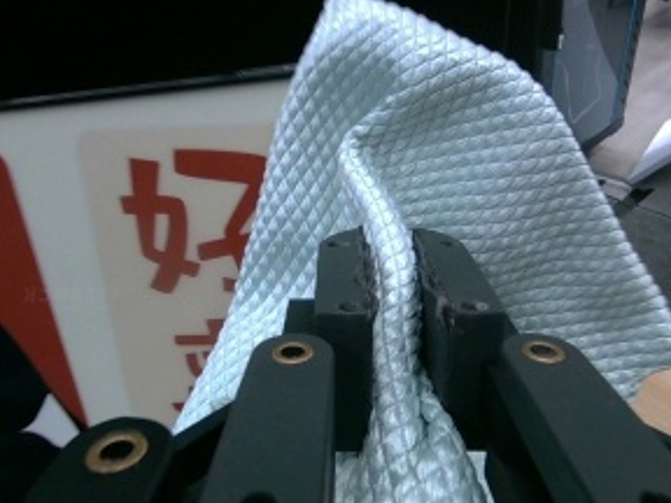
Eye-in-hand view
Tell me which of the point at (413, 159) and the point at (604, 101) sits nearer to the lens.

the point at (413, 159)

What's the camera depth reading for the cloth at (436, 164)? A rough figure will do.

around 100 millimeters

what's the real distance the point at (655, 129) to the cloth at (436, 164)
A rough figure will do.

around 2167 millimeters

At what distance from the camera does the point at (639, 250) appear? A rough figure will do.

around 1391 millimeters

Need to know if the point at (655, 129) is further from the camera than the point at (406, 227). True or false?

true

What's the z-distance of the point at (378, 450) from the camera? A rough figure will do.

around 77 millimeters

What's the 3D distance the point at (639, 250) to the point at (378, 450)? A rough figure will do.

around 1561 millimeters

